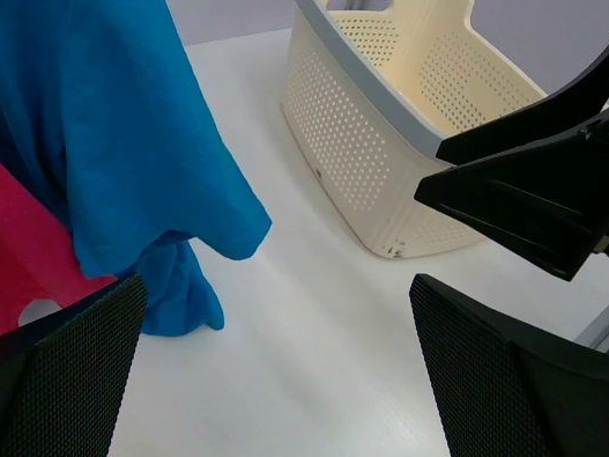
Q: Need the farther of point (94, 365) and point (182, 196) from the camera.
A: point (182, 196)
Q: Is the camera more than 34 inches away from point (407, 222)? Reply YES or NO.
A: NO
Q: Which is nearest the camera out of point (6, 404) and point (557, 23)?
A: point (6, 404)
Q: Need the farther of point (2, 414) and point (328, 93) from the camera.
A: point (328, 93)
Q: Compute the norm of the vector from point (557, 23) to point (2, 414). Give it in inches. Digits only.
A: 31.6
